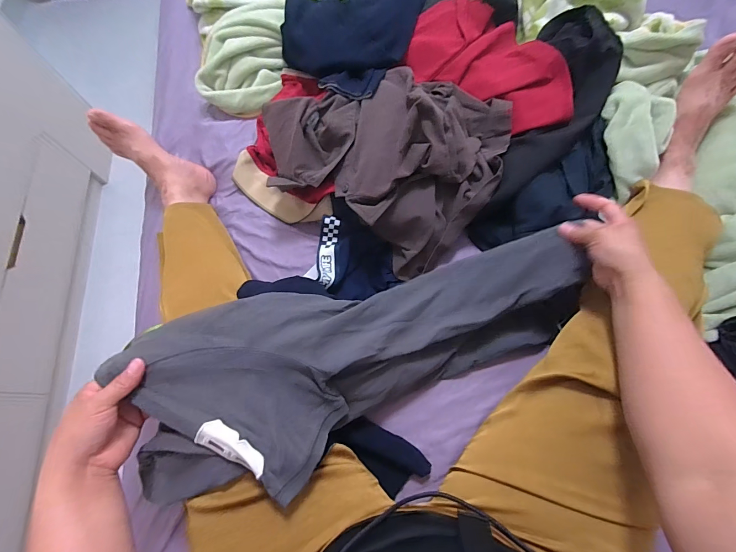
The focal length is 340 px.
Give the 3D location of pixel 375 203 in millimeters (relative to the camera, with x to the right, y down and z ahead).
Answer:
(11, -107, 501)

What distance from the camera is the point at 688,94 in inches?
20.92

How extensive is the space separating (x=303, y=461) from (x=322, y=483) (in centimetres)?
5.2

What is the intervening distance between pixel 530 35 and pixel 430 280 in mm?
488

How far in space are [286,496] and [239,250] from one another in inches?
15.20

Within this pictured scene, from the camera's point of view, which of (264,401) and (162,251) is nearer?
(264,401)

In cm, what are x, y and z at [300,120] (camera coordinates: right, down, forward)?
(-10.7, -24.7, 53.5)

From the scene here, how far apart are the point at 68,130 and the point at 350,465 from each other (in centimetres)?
132.7

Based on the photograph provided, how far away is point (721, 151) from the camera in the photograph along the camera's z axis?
53.9cm

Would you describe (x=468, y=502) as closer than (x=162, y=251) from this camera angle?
Yes

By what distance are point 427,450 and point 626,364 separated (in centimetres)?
27.4

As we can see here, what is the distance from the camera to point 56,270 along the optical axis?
1008 millimetres

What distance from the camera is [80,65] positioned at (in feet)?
5.497

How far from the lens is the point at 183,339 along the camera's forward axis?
38.9cm

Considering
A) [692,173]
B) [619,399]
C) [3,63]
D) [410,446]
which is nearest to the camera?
[619,399]

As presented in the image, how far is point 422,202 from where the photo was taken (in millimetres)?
523

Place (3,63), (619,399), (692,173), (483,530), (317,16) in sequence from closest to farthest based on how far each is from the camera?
(483,530) → (619,399) → (692,173) → (317,16) → (3,63)

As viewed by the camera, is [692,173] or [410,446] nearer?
[410,446]

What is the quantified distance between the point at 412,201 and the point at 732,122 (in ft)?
1.740

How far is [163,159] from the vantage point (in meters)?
0.571

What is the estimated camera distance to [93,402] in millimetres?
332

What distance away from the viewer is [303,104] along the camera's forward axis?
54.9cm

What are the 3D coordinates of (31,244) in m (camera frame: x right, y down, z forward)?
(-0.934, -0.088, 0.935)
